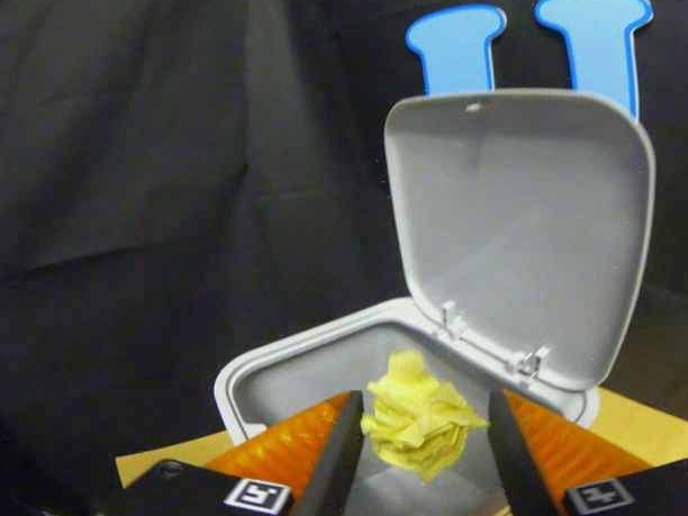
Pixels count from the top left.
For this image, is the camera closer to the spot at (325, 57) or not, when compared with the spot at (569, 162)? No
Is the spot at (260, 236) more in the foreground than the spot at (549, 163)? No
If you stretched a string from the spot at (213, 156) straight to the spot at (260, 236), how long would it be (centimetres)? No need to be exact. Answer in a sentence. The direct distance between the spot at (213, 156) and the spot at (260, 236) works out to 20 cm.
